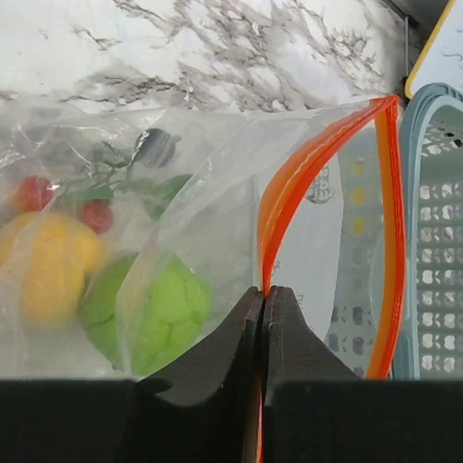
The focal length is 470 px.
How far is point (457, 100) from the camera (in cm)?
35.4
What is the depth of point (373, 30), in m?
0.618
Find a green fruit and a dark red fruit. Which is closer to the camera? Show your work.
Green fruit: at (163, 317), depth ~ 21.8 cm
Dark red fruit: at (34, 193), depth ~ 28.4 cm
Compare the depths: 21.8 < 28.4
Closer to the camera: green fruit
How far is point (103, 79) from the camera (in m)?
0.326
